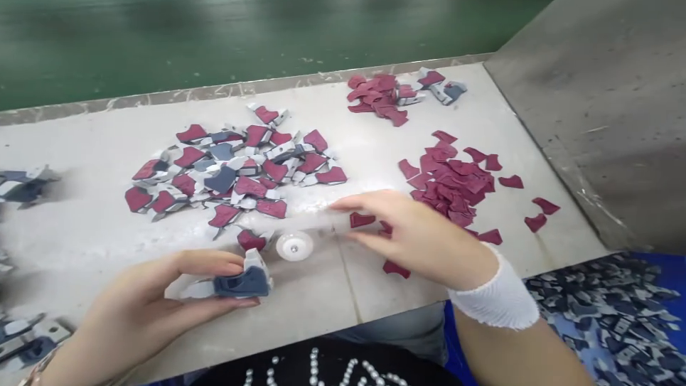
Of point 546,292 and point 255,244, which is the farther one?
point 546,292

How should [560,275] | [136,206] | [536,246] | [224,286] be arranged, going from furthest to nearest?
[560,275] → [536,246] → [136,206] → [224,286]

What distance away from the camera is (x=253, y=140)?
26.0 cm

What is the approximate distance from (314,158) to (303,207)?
82 millimetres

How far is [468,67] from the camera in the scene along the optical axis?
373 millimetres

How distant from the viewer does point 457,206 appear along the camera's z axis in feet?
0.994

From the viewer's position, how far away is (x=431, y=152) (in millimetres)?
319

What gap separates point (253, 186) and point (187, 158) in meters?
0.102

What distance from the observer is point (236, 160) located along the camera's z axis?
22.5 cm

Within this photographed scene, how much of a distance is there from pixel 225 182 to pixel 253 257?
0.383 ft

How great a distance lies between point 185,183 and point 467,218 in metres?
0.352

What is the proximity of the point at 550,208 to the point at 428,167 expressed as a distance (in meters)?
0.184

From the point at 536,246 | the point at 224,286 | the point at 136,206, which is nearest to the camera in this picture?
the point at 224,286

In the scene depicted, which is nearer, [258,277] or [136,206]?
[258,277]

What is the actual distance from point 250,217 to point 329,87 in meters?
0.269

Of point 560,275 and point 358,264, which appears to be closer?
point 358,264

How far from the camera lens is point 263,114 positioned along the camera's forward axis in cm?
27.6

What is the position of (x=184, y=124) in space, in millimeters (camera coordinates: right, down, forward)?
(-210, -121, 267)

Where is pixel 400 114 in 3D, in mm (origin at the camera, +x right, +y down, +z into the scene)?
(82, -153, 328)

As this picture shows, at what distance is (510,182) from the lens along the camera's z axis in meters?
0.336

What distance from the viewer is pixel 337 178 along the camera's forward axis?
10.86 inches

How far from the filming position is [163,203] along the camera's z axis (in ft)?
0.732

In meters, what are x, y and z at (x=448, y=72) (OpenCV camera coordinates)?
(0.168, -0.258, 0.365)
